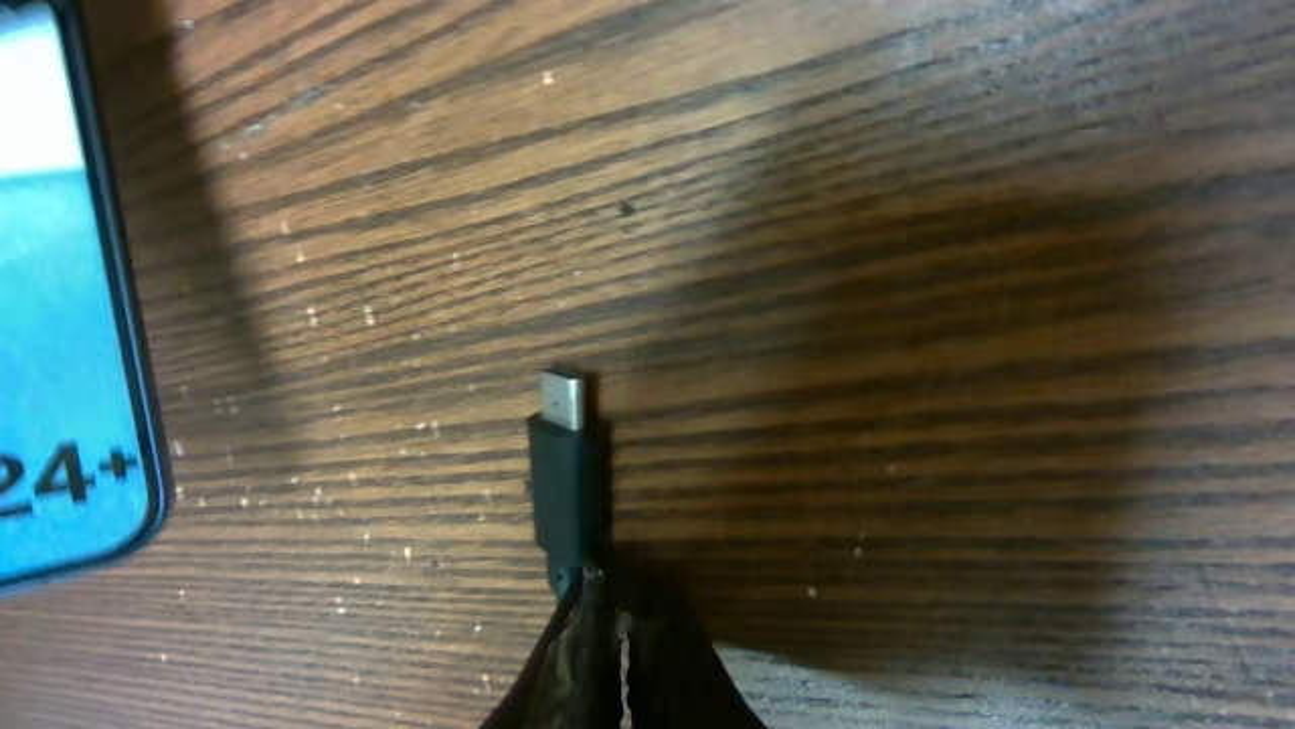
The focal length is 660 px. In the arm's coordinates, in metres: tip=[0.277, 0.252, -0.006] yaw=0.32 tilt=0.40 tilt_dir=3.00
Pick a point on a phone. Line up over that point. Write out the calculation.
Phone: at (83, 442)
Where the gripper would land: (654, 580)
Gap right in the image ≈ -0.080 m
Gap up in the image ≈ 0.021 m
Image right, in the arm's axes = (cos(yaw), sin(yaw)) = (cos(0.32), sin(0.32)) = (0.949, 0.315)
Image up, in the arm's axes = (-sin(yaw), cos(yaw)) = (-0.315, 0.949)
Move = gap right × image right + gap up × image up = -0.080 × (0.949, 0.315) + 0.021 × (-0.315, 0.949) = (-0.083, -0.005) m
New position = tip + move = (0.277, 0.252) + (-0.083, -0.005) = (0.194, 0.247) m
Length of the move = √((-0.083)² + (-0.005)²) = 0.083 m
Lined up before moving (within 0.02 m)? 0.083 ≥ 0.02, so no
